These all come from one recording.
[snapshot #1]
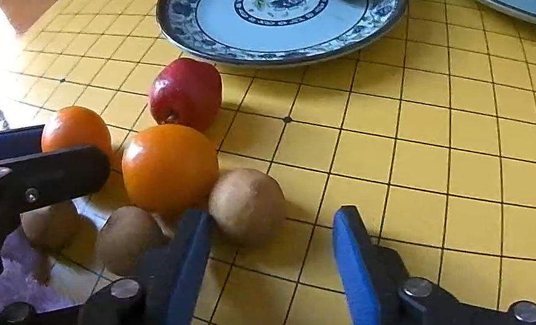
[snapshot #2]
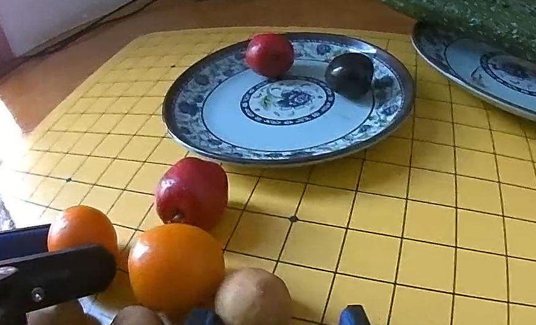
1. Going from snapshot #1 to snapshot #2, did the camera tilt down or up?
up
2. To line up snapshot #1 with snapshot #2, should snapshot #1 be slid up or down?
down
